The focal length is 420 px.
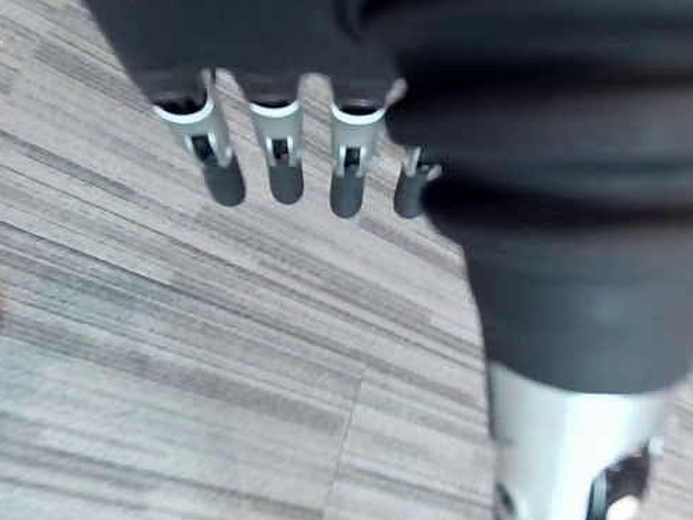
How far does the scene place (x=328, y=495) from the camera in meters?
0.575

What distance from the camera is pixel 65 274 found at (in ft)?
1.632

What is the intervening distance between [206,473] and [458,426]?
0.385m

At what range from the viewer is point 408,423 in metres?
0.630

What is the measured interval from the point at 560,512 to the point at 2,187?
608 mm

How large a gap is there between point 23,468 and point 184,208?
0.355 meters

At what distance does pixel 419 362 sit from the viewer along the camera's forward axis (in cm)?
65.0

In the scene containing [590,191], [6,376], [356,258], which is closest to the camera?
[590,191]

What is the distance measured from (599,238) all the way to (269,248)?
1.808ft

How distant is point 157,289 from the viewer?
0.531m

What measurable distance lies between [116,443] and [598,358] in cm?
57.3

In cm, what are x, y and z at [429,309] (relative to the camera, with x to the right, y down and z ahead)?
(13.1, 7.9, 66.9)

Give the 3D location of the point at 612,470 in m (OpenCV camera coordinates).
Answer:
(0.047, 0.037, 0.073)

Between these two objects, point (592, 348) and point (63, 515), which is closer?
point (592, 348)

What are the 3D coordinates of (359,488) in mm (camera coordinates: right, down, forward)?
(18, 332, 592)

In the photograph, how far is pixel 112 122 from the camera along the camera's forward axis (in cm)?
53.2

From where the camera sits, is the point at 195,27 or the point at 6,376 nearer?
the point at 195,27

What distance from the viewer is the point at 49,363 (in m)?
0.481

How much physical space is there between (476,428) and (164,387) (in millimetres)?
480

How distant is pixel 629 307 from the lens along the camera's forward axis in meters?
0.060

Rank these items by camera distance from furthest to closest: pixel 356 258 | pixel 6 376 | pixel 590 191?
pixel 356 258
pixel 6 376
pixel 590 191

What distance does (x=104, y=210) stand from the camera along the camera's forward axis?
519 mm

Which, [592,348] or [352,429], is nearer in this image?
[592,348]
